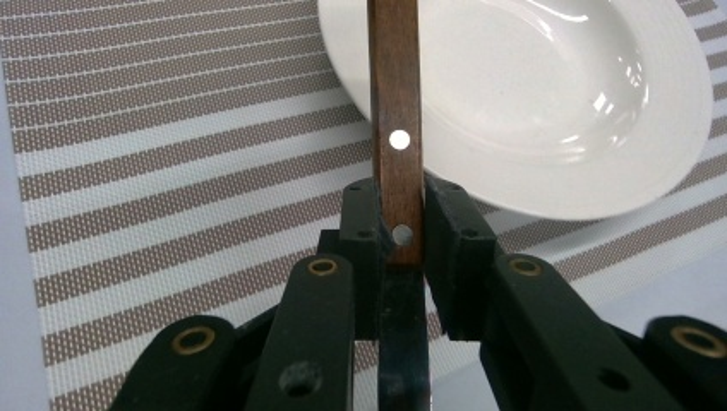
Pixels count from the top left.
Q1. Which one is less deep in the scene, the plate at (549, 95) or the brown wooden handle at (395, 129)?
A1. Of the two, the plate at (549, 95) and the brown wooden handle at (395, 129), the one nearest the camera is the brown wooden handle.

Q2. How far is it from the plate at (549, 95) over to the brown wooden handle at (395, 129)?
A2. Going straight from the plate at (549, 95) to the brown wooden handle at (395, 129) covers 6.4 inches.

Q3. Quick one: depth of the point at (129, 300)?
A3. As far as I can tell, the point at (129, 300) is 5.9 inches from the camera.

Q4. Kindly provide the distance between the point at (660, 291) and the point at (268, 303).
A4. Measured in 3D, the distance from the point at (660, 291) to the point at (268, 303) is 7.8 inches.

Q5. Can you estimate how far the point at (503, 233) is from the point at (256, 65)?
A5. From the point at (256, 65) to the point at (503, 233) it is 6.1 inches.

Q6. Not the pixel distance, the real one: how far is the point at (36, 305) from the point at (129, 300)?
A6. The point at (36, 305) and the point at (129, 300) sit about 1.3 inches from each other.

Q7. Camera-to-point at (660, 291) range?
A7. The camera sees the point at (660, 291) at a depth of 7.6 inches.

Q8. Let me know whether the point at (256, 65) is farther from the camera than 20 inches. Write 1 for yes and 0 for no.
A8. 0

